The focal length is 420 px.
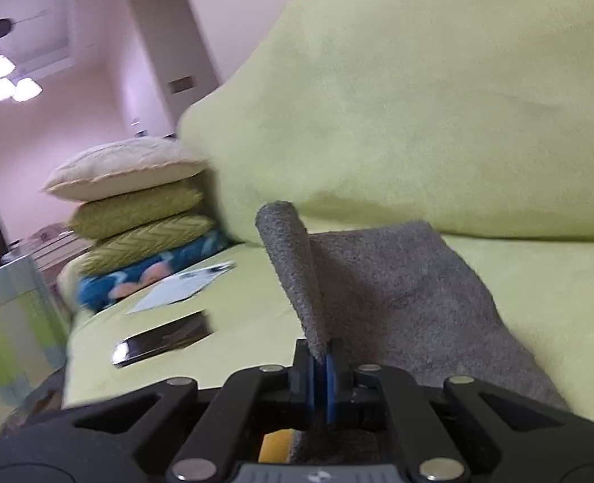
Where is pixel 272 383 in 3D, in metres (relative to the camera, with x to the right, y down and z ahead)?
(-0.006, 0.034, 0.098)

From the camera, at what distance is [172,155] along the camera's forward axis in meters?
1.04

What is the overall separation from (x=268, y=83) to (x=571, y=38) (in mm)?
600

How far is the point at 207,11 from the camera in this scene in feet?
4.75

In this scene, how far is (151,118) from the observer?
8.986ft

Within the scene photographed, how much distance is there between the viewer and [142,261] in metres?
1.06

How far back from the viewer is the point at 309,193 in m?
0.76

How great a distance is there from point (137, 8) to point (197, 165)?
200.9cm

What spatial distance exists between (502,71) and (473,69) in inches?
1.43

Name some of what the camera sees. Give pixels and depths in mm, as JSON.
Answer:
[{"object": "grey cloth", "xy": [419, 291], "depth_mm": 186}, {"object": "phone", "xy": [164, 339], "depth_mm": 590}, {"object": "paper", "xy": [181, 288], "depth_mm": 829}]

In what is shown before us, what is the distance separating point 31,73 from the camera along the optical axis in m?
3.08

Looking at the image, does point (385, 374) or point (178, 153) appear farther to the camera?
point (178, 153)

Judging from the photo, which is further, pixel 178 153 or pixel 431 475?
pixel 178 153

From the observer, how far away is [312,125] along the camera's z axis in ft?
2.34

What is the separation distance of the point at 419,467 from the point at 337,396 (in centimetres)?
4.2

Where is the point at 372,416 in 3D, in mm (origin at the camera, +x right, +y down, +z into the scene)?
(17, 40, 89)

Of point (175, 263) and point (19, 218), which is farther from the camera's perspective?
point (19, 218)

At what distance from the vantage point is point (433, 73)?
429 millimetres
